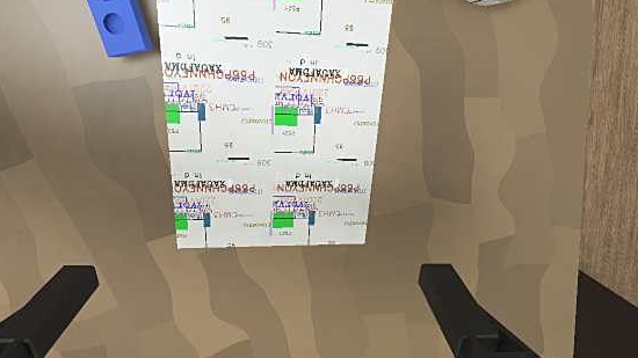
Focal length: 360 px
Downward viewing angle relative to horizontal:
69 degrees
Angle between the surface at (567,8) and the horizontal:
0 degrees
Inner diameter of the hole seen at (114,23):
1.6 centimeters
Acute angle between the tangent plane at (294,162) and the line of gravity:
90 degrees
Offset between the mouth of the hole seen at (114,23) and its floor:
0.8 centimeters
